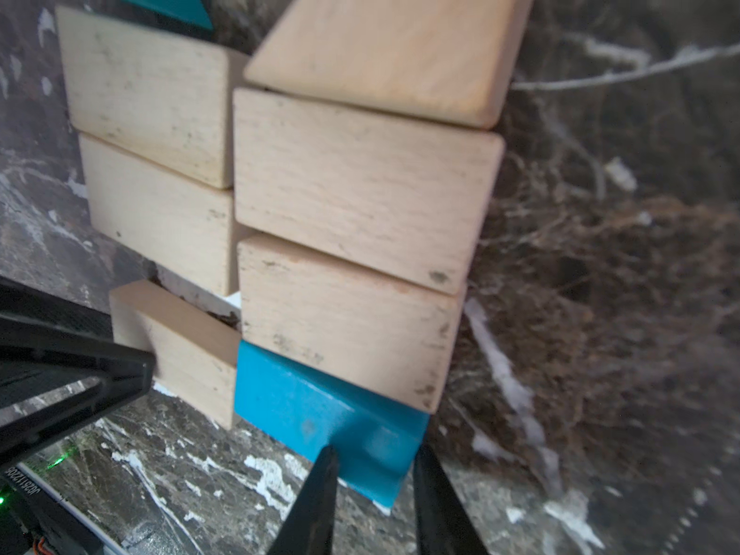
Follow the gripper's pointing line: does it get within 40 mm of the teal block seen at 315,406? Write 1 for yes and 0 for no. 1
